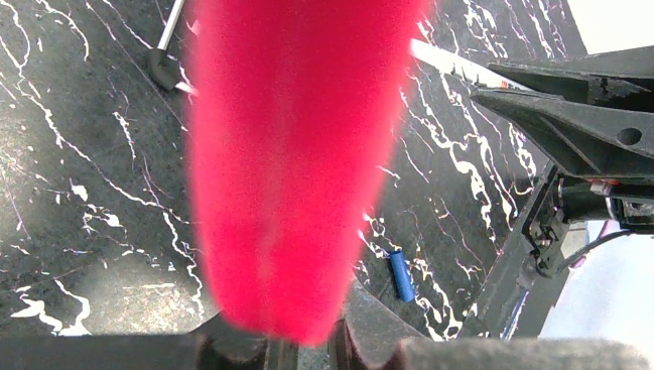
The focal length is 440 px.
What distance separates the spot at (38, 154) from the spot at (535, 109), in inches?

9.9 in.

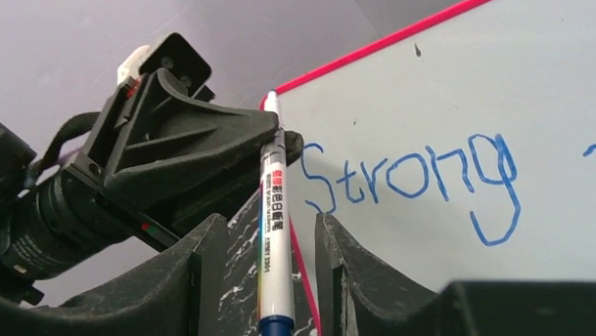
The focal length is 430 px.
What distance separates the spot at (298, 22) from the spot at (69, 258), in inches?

27.1 in.

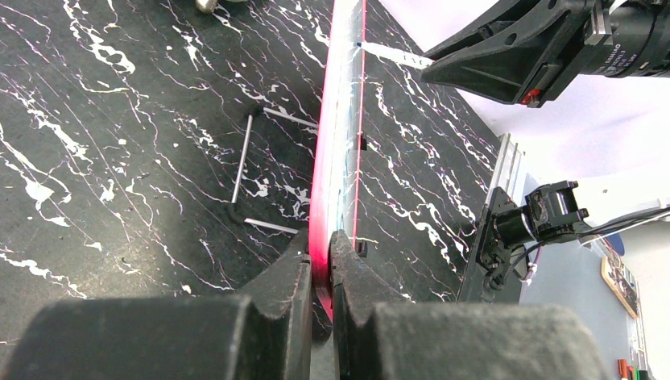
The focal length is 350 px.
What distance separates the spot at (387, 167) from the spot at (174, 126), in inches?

12.0 in.

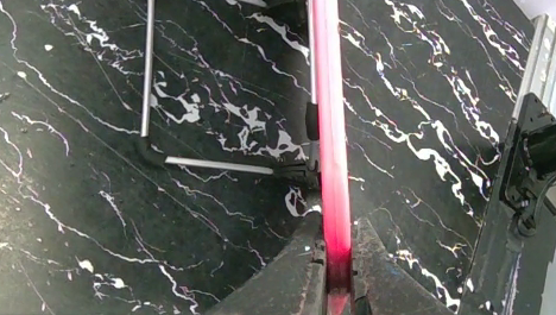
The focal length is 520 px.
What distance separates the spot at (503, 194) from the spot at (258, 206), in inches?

13.0 in.

